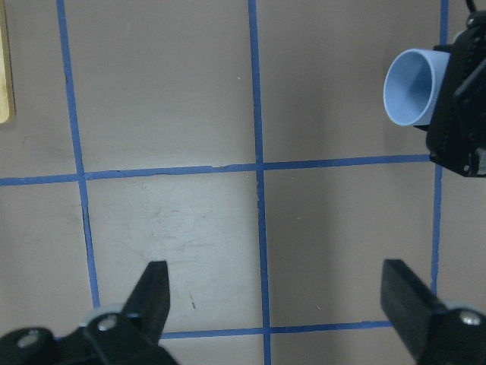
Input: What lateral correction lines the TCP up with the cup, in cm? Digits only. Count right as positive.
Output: 15.4
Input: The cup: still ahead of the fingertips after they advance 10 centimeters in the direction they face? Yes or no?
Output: Yes.
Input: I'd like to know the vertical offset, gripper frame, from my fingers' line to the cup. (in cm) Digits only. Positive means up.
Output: 10.3
